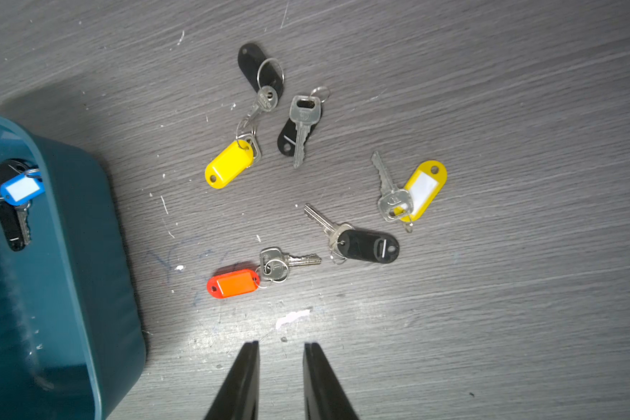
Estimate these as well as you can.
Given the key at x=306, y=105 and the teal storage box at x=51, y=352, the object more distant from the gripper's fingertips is the teal storage box.
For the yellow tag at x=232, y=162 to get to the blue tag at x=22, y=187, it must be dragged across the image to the left.
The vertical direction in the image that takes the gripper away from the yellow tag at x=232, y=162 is down.
